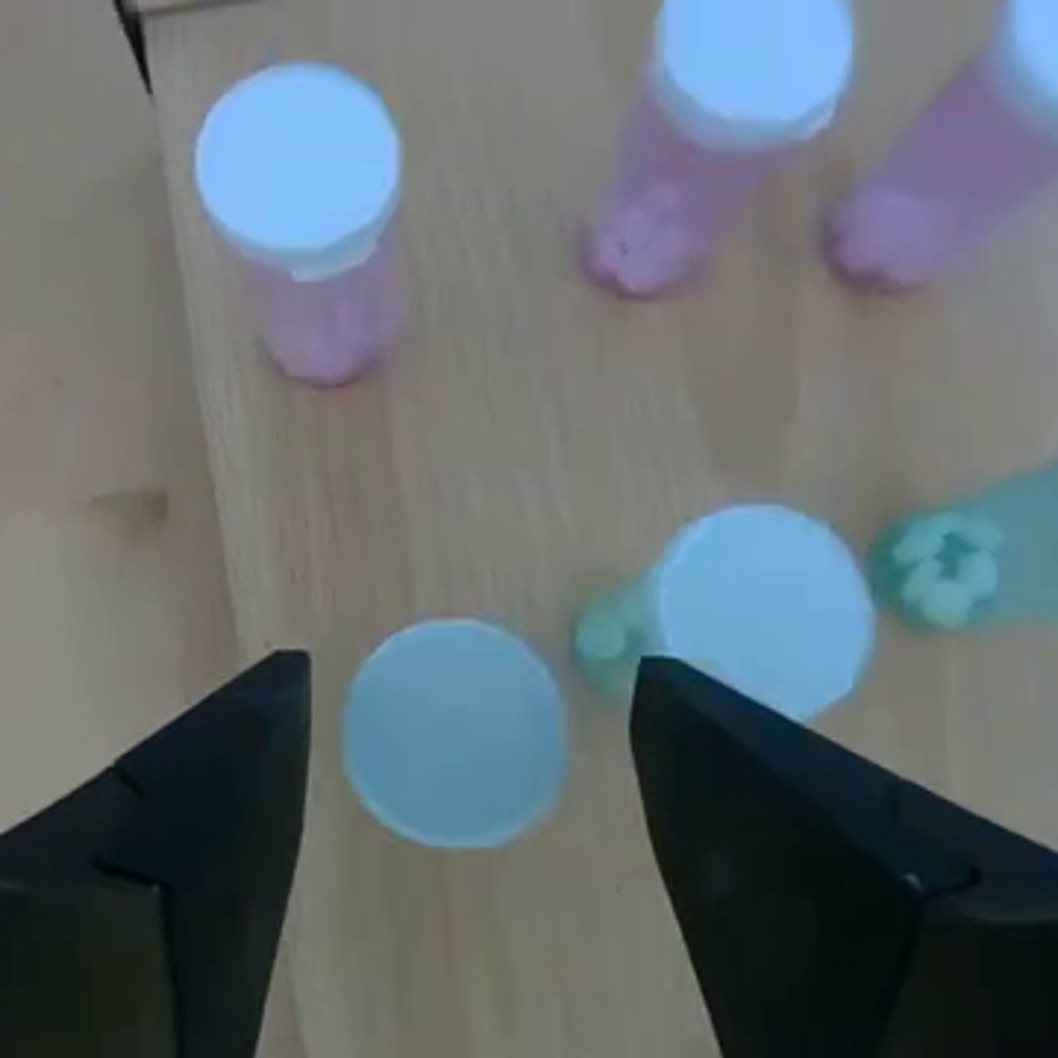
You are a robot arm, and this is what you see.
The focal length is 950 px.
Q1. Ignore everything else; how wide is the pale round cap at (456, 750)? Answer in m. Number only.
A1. 0.027

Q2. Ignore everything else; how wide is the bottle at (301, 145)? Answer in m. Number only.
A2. 0.022

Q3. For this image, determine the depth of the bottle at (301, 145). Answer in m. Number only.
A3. 0.123

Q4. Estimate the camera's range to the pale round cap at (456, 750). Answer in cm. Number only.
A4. 11.2

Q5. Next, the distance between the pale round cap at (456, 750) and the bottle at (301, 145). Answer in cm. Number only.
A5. 7.9

